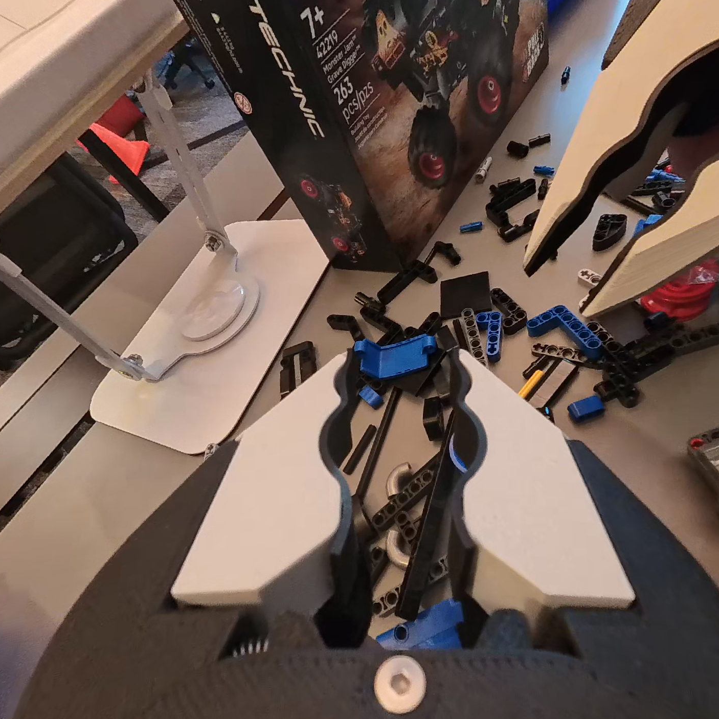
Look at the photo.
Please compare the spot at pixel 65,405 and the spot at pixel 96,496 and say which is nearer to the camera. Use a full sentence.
Out of the spot at pixel 65,405 and the spot at pixel 96,496, closest to the camera is the spot at pixel 96,496.

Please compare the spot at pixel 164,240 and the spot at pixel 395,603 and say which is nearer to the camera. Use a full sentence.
Out of the spot at pixel 164,240 and the spot at pixel 395,603, closest to the camera is the spot at pixel 395,603.

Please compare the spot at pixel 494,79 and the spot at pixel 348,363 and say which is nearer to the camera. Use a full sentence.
Out of the spot at pixel 494,79 and the spot at pixel 348,363, closest to the camera is the spot at pixel 348,363.

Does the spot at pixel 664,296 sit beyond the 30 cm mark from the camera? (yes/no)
No.

